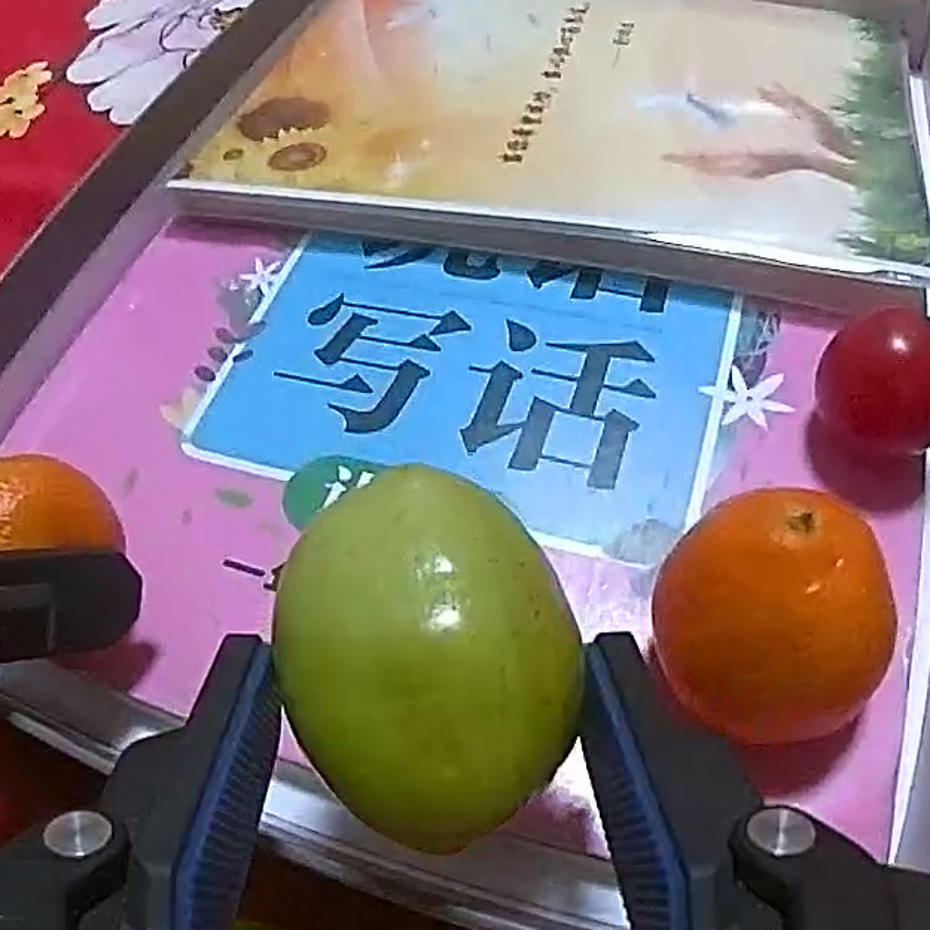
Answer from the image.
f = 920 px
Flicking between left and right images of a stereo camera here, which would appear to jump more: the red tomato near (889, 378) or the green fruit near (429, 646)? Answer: the green fruit
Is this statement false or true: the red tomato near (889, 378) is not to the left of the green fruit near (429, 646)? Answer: true
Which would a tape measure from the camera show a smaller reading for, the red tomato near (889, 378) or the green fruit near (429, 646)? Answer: the green fruit
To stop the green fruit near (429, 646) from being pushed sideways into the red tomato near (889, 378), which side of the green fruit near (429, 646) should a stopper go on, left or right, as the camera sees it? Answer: right
